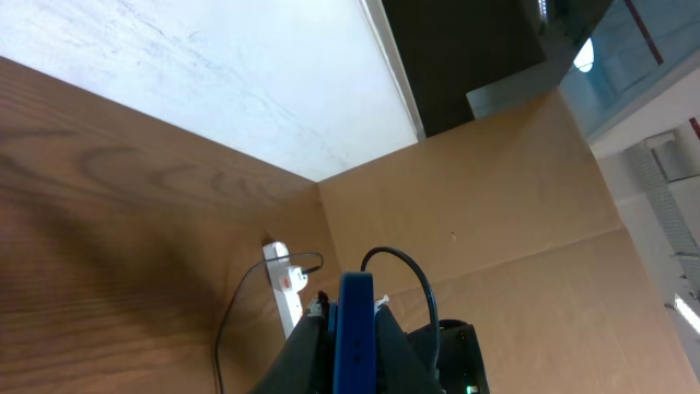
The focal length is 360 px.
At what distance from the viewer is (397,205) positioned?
3.586 ft

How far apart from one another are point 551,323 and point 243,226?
0.806 m

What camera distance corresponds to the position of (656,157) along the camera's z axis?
8.831ft

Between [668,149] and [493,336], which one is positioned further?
[668,149]

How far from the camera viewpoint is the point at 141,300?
0.422m

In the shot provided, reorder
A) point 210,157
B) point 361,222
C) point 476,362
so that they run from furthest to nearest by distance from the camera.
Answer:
point 361,222 > point 210,157 > point 476,362

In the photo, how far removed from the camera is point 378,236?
3.615 ft

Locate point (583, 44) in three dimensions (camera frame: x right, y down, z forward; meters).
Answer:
(0.593, -0.395, 0.905)

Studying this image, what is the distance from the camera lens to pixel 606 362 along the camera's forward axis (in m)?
0.860

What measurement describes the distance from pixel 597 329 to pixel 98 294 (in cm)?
103.6

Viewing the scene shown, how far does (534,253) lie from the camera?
94.6 cm

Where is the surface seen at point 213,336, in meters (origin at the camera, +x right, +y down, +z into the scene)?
(-0.203, 0.202, 0.515)

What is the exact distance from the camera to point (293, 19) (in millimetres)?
447

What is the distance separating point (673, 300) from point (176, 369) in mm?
3527

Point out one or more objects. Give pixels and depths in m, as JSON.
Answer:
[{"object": "phone", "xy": [356, 322], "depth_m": 0.078}]

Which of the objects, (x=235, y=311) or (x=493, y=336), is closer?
(x=235, y=311)

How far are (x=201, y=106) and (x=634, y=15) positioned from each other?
3.018m

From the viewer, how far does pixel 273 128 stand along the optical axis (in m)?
0.724
